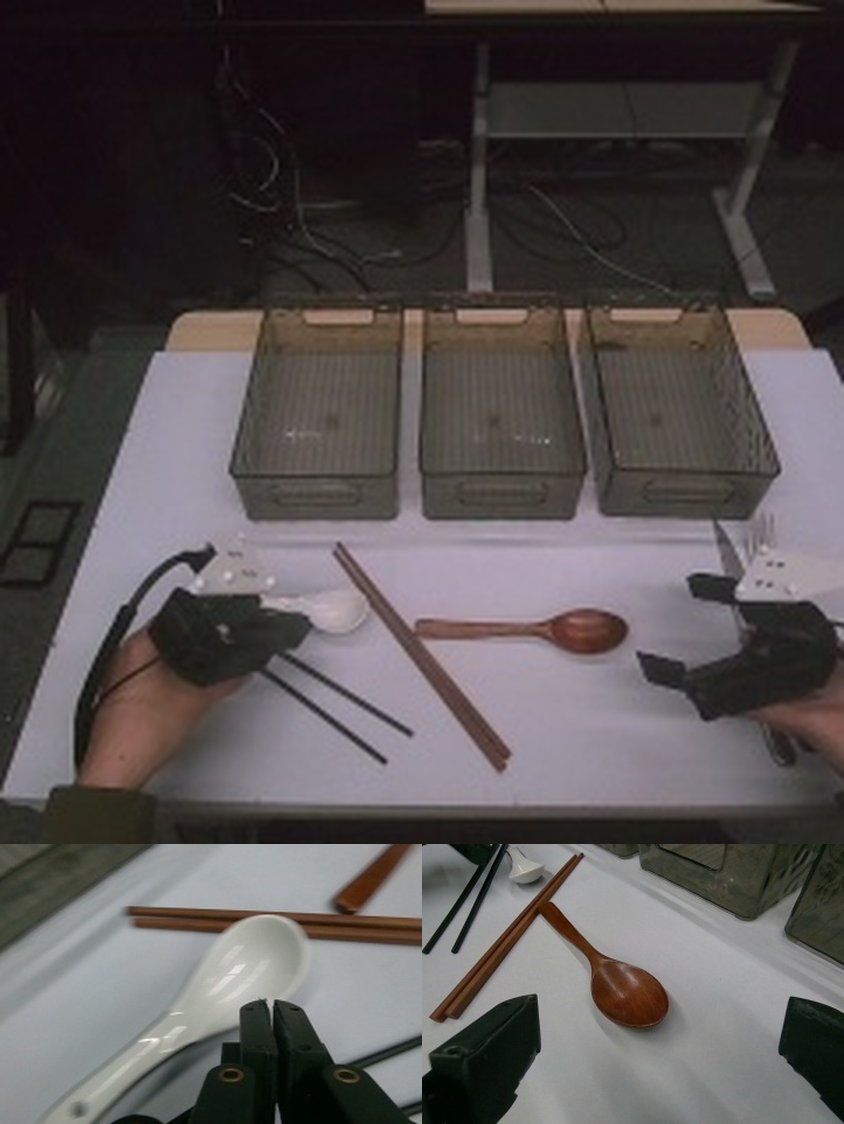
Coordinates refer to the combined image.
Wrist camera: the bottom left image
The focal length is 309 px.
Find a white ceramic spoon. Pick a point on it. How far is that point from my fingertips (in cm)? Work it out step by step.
Where the fingertips would meet: at (268, 1026), depth ≈ 11.4 cm
White ceramic spoon: at (240, 970), depth ≈ 14.0 cm
Forward = object depth - fingertip depth = 14.0 - 11.4 = 2.6 cm
Right of the fingertips ≈ -1.1 cm
Down from the fingertips ≈ -2.4 cm
Total distance = √(forward² + right² + down²) = √(2.6² + (-1.1)² + (-2.4)²) = 3.7 cm
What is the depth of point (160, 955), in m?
0.157
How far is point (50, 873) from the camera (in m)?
0.166
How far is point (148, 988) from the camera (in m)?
0.150
